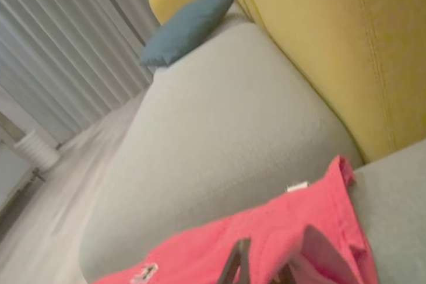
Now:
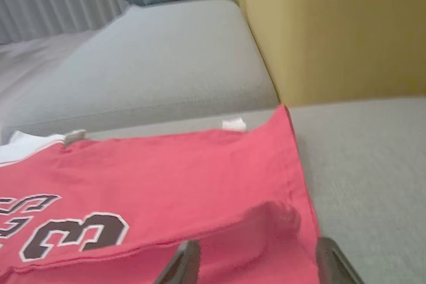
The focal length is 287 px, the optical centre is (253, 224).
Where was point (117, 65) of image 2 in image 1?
[161, 158]
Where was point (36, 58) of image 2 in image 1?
[97, 143]
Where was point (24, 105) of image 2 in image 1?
[91, 233]
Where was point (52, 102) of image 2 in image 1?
[114, 224]
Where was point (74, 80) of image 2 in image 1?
[127, 189]
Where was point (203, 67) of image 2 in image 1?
[248, 128]
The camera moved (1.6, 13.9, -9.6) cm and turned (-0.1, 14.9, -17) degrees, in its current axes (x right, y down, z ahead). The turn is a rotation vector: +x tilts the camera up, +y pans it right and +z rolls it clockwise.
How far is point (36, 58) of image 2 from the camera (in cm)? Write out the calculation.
In image 1: (97, 143)
Lens distortion: too large to triangulate
Depth by eye ≈ 233.5 cm
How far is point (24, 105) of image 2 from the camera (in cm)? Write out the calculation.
In image 1: (91, 233)
Lens distortion: too large to triangulate
Depth by eye ≈ 55.5 cm
